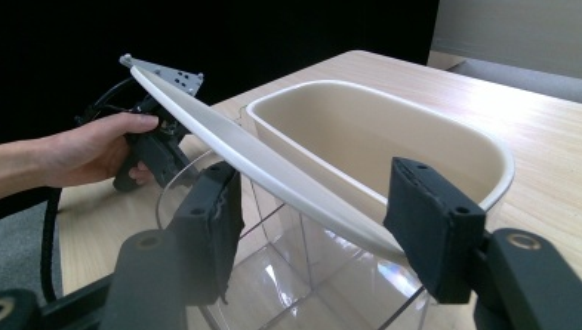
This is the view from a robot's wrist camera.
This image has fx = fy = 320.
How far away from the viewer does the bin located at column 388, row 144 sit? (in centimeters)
22.1 cm
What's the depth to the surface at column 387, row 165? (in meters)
0.229 m
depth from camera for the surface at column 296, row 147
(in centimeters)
17.9 cm
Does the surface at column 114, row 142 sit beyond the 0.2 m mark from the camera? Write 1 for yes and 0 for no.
1
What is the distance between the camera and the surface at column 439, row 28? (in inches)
68.2 in
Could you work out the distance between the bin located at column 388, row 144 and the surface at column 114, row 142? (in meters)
0.295 m
